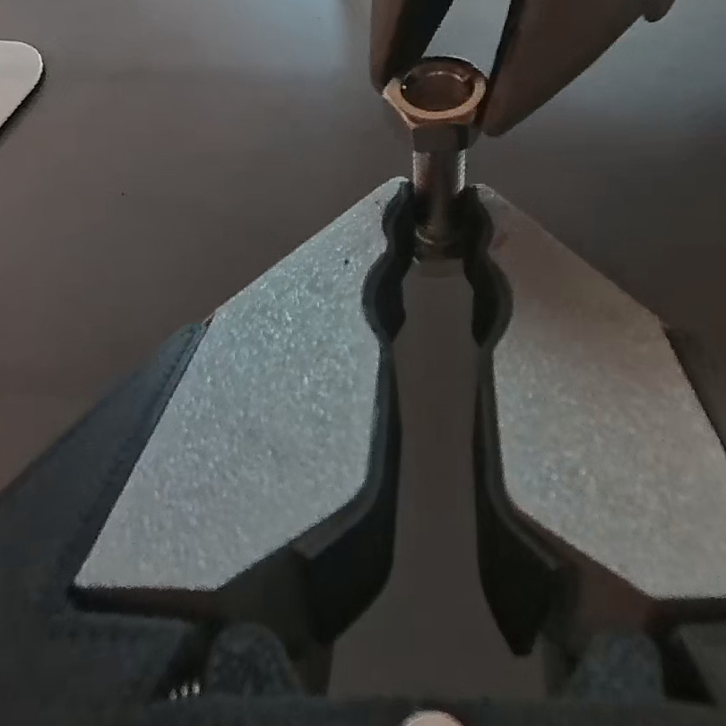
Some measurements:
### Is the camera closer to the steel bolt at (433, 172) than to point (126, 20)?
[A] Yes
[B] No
A

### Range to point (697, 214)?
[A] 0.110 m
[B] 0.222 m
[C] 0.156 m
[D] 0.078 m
B

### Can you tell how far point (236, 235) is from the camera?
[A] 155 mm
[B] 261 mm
B

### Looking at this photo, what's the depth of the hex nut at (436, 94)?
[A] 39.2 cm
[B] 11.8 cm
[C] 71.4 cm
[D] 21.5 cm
B

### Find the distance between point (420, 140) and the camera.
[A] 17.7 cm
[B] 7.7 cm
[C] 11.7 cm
C

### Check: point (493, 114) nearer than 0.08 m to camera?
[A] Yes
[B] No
B

